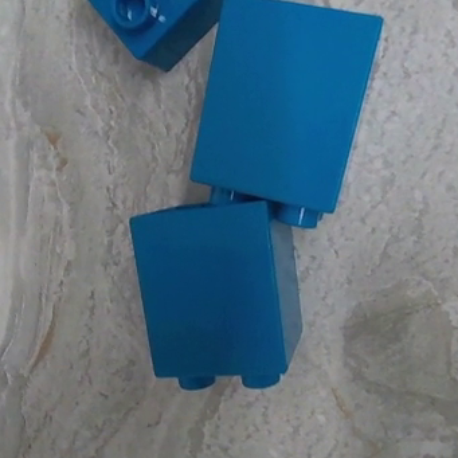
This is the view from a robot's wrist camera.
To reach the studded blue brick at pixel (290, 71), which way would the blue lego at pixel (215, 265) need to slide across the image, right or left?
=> right
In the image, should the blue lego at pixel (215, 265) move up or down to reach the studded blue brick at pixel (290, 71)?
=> up
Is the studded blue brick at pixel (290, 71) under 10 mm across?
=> no
